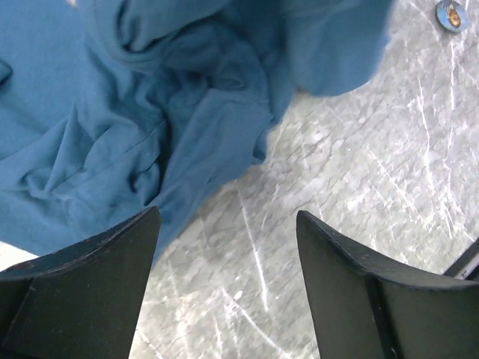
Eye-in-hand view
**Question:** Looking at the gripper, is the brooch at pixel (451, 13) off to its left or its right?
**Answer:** right

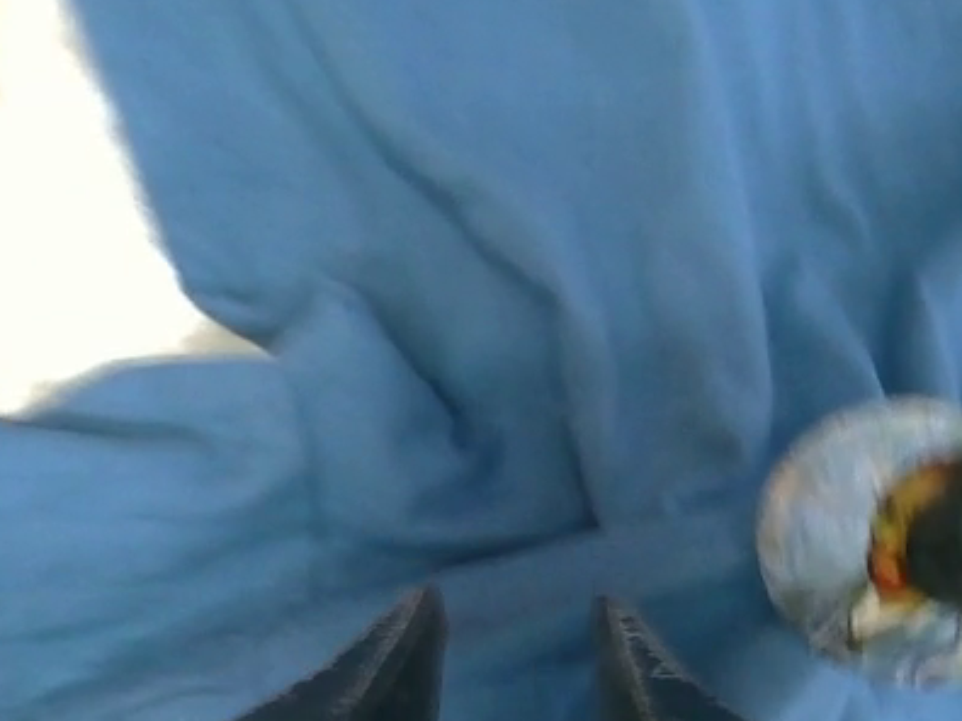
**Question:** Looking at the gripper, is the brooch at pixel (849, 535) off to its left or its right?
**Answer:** right

